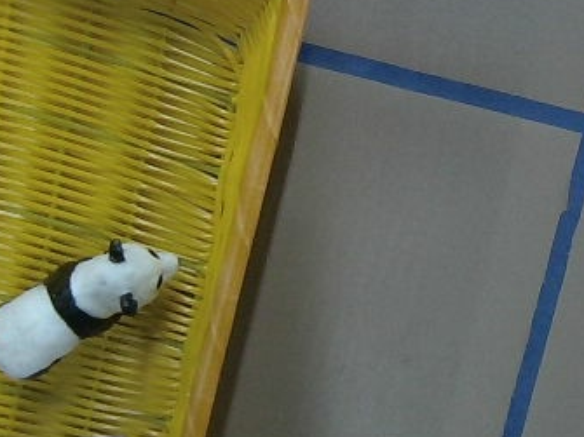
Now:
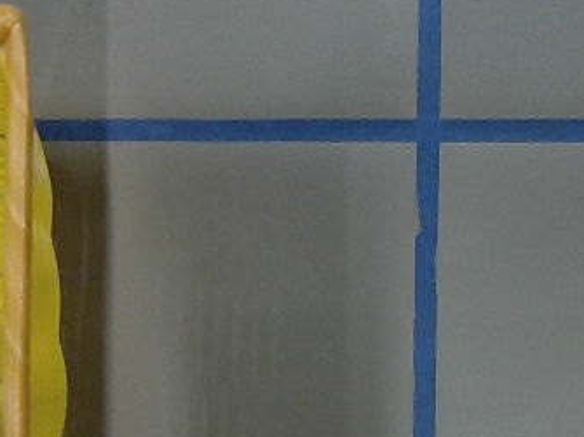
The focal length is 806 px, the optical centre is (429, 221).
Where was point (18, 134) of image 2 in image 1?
[288, 50]
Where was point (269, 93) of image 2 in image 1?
[464, 58]
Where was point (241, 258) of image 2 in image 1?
[405, 196]
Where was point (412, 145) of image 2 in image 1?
[577, 134]
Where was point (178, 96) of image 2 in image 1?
[382, 40]
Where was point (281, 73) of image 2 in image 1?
[479, 44]
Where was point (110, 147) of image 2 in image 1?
[309, 69]
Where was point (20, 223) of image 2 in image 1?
[271, 131]
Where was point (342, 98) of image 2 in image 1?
[526, 79]
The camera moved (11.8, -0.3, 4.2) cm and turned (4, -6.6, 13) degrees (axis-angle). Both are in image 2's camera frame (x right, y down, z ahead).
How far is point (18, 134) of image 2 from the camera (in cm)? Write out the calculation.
In image 1: (288, 50)
Lens distortion: small
With the camera's turn undone = (288, 50) rotated by (-4, 6.6, -13) degrees = (355, 134)
Shift in x = 355 - 18 = 337 px
Pixels from centre = 355 - 429 = -74 px
Depth = (focal length × move right - pixels from centre × move ahead) / shift = (806 × 11.8 - (-74) × 4.2) / 337 = (9510.8 - (-310.8)) / 337 = 9821.6 / 337 = 29.1 cm
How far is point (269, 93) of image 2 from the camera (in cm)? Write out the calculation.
In image 1: (464, 58)
Lens distortion: small
With the camera's turn undone = (464, 58) rotated by (-4, 6.6, -13) degrees = (525, 100)
Shift in x = 525 - 269 = 256 px
Pixels from centre = 525 - 429 = 96 px
Depth = (focal length × move right - pixels from centre × move ahead) / shift = (806 × 11.8 - 96 × 4.2) / 256 = (9510.8 - 403.2) / 256 = 9107.6 / 256 = 35.6 cm
